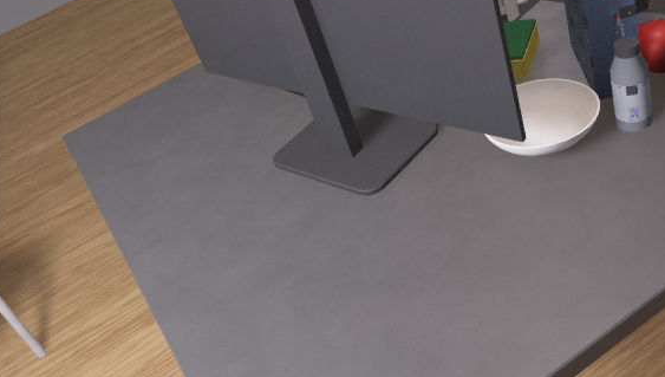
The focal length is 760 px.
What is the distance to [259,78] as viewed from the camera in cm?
118.8

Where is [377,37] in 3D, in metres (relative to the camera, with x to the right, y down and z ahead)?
(0.055, -0.186, 0.930)

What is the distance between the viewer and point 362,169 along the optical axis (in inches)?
42.09

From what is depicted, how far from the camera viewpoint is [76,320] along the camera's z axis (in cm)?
245.2

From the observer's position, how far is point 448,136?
3.551ft

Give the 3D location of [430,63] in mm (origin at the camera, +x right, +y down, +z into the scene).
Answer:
(116, -148, 895)

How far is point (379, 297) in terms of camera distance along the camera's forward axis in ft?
2.892

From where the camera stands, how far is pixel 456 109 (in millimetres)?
917

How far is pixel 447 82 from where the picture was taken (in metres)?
0.897

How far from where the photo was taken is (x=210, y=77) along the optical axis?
1.479m

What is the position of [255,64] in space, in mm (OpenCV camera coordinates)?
(-117, -190, 1167)

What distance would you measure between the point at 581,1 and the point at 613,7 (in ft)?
0.132

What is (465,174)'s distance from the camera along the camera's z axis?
1.004 m
